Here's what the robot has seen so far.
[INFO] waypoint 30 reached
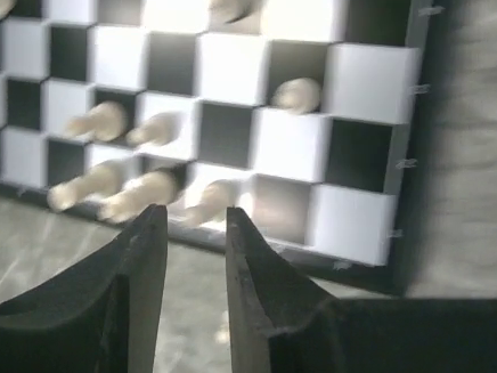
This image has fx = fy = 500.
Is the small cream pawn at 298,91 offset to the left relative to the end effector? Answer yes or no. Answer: no
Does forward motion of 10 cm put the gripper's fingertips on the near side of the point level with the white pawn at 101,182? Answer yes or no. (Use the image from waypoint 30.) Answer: no
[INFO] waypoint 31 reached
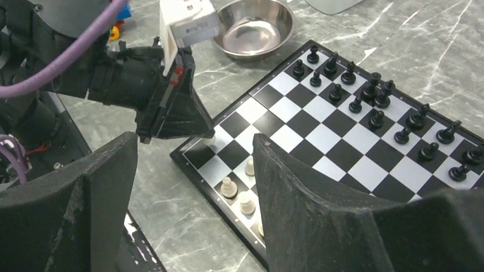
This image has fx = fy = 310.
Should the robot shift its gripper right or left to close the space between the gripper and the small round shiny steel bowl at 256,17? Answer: right
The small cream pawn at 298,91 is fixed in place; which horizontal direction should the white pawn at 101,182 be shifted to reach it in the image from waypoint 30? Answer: right
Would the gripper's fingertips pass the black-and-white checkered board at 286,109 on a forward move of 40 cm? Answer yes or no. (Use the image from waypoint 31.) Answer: yes
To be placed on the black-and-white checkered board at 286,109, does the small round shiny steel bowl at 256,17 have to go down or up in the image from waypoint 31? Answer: down
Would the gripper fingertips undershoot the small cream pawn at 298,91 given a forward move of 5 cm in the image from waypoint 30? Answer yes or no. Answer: yes
